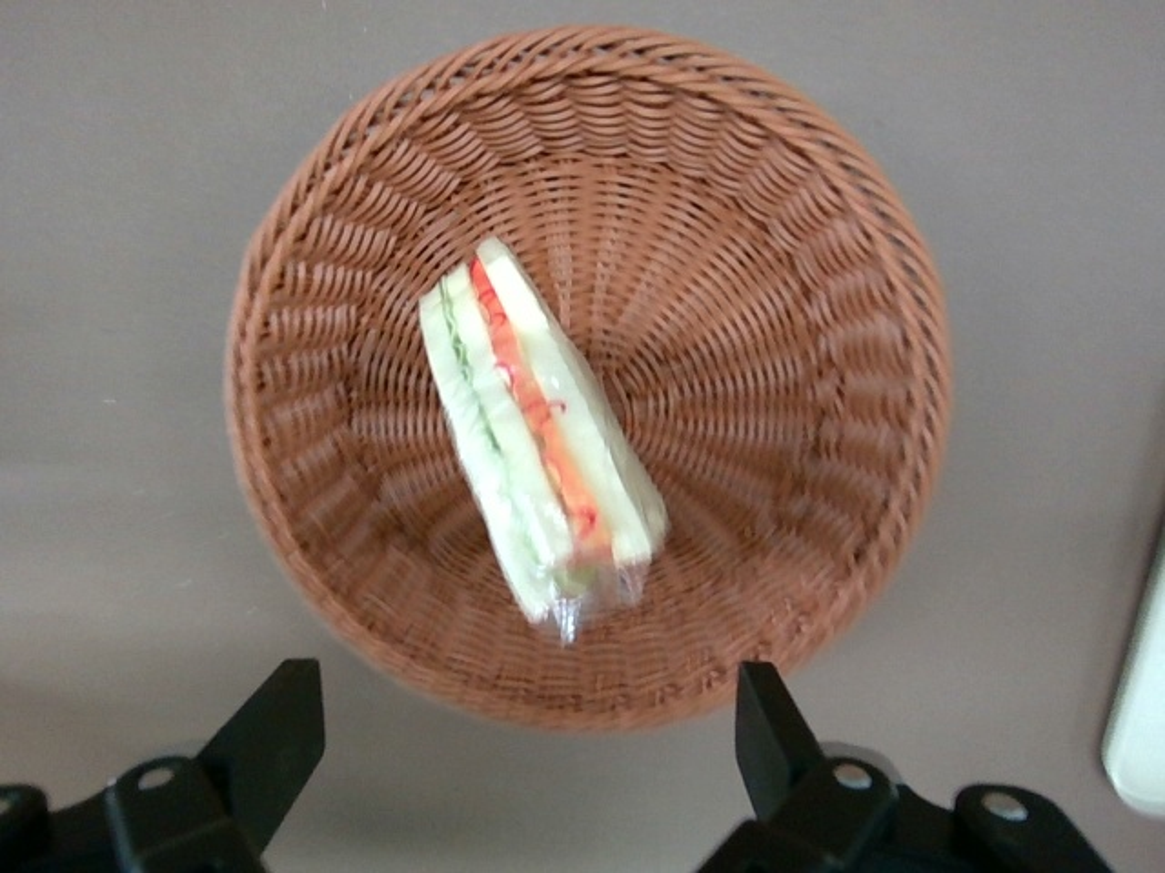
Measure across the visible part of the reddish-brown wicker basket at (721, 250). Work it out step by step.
Actual span ~ 28.6 cm
Edge pixels: (228, 378), (947, 378)
Apparent span = 947 - 228 = 719 px
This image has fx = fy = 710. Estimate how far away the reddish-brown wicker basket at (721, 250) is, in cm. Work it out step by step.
Distance from the camera = focal length * actual span / apparent span = 710 * 28.6 / 719 = 28.2 cm
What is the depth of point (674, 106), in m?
0.26
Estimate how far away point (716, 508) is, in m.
0.35
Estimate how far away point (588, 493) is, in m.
0.23
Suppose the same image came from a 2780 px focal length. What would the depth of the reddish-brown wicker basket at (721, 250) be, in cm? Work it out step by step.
Distance from the camera = focal length * actual span / apparent span = 2780 * 28.6 / 719 = 110.6 cm
